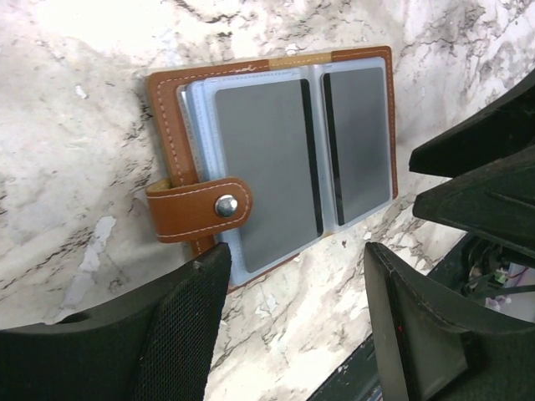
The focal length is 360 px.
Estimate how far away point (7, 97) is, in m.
0.112
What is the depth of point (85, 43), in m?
0.123
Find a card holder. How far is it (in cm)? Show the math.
Pixel: (287, 127)
Edge pixels: (277, 59), (301, 249)
Apparent size = sqrt((301 - 277)^2 + (249 - 59)^2) = 192 px
Actual size: about 9.6 cm
Distance = focal length * actual size / apparent size = 360 * 9.6 / 192 = 18.0 cm
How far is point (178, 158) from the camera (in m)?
0.143
